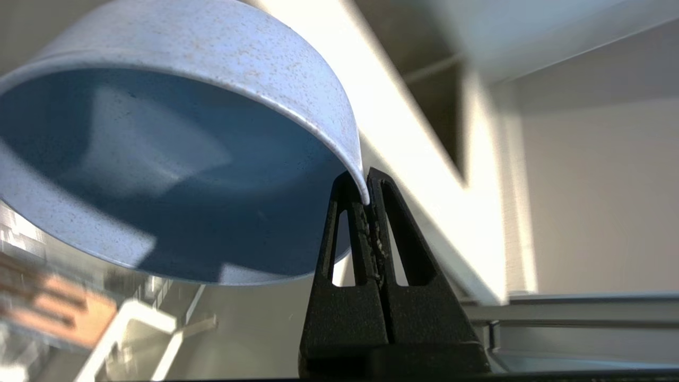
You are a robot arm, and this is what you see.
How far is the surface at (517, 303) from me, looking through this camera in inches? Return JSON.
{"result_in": 22.0}
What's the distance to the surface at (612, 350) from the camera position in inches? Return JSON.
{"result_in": 18.9}
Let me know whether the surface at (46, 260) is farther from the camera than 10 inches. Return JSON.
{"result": true}
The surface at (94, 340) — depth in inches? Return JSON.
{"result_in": 13.1}
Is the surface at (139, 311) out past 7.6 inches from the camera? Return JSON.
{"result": true}
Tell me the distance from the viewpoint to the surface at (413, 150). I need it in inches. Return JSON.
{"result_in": 15.9}
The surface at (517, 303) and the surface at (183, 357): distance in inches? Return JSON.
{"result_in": 19.7}
